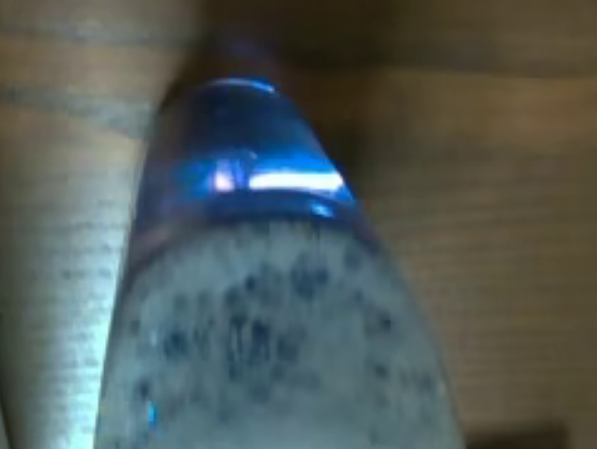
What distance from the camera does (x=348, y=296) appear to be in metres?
0.090

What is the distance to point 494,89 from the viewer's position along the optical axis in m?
0.187

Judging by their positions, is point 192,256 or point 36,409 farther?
point 36,409

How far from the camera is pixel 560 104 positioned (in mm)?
190

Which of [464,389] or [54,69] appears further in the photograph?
[464,389]

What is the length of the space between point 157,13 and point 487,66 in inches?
2.84

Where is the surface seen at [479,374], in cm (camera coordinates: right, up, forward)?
(4.6, -3.8, 21.2)

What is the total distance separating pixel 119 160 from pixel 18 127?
23mm

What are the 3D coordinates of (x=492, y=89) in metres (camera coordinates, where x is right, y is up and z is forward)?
(0.042, 0.029, 0.187)

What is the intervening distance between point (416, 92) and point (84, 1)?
0.242 feet

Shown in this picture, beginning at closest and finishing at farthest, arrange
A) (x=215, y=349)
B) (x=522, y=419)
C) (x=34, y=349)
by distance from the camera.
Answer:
(x=215, y=349), (x=34, y=349), (x=522, y=419)

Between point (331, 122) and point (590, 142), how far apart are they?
60mm

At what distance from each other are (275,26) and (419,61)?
1.27 inches

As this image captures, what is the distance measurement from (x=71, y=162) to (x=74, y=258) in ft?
0.075

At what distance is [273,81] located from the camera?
0.591 feet

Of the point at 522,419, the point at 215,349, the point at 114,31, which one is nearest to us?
the point at 215,349

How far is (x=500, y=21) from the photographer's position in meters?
0.182

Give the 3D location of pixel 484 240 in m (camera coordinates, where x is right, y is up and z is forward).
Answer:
(0.044, -0.004, 0.199)

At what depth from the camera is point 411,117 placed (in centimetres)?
18.7

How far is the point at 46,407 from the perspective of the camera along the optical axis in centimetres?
19.9

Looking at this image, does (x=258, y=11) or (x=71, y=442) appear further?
(x=71, y=442)

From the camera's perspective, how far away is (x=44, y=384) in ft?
0.646

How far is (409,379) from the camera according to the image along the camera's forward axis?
0.089 metres
